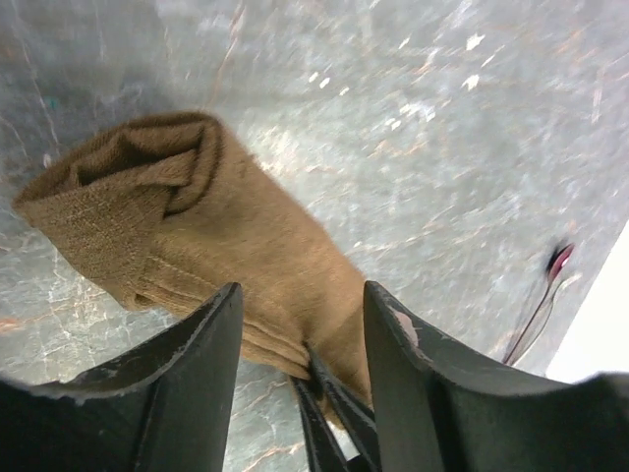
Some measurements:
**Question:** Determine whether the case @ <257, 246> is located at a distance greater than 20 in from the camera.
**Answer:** no

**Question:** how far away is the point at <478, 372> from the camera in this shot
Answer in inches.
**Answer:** About 3 in from the camera.

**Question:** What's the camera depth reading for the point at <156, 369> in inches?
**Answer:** The depth is 3 in.

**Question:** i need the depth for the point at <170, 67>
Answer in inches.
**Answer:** The camera is 6 in from the point at <170, 67>.

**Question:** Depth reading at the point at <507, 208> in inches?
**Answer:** 15 in.

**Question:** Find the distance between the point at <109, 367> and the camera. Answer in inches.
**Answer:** It's roughly 3 in from the lens.

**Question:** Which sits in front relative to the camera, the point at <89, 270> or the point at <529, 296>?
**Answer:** I'd say the point at <89, 270>.

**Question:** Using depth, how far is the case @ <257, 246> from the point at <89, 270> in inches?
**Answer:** I'd say 3 in.

